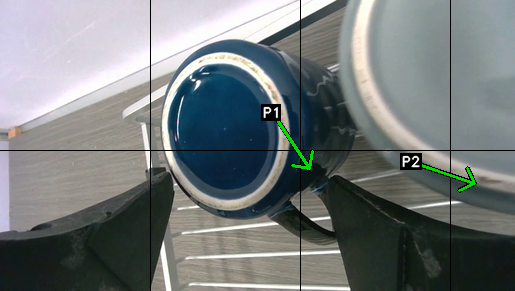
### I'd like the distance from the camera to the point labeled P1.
10.1 cm

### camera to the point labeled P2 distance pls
7.0 cm

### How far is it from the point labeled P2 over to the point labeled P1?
4.9 cm

